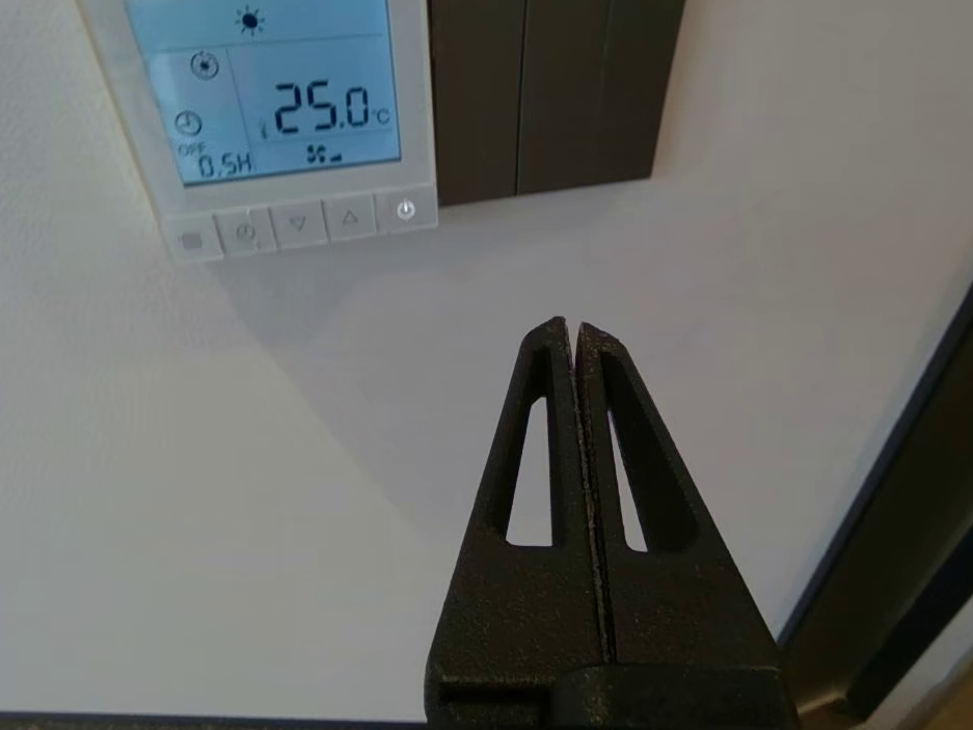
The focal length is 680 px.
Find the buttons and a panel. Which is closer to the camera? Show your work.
Buttons: pixel (299, 224), depth ~ 20.5 cm
Panel: pixel (266, 86), depth ~ 17.6 cm
Compare the depths: 17.6 < 20.5
Answer: panel
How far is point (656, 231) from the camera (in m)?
0.272
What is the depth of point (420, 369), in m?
0.280
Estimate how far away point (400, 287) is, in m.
0.251
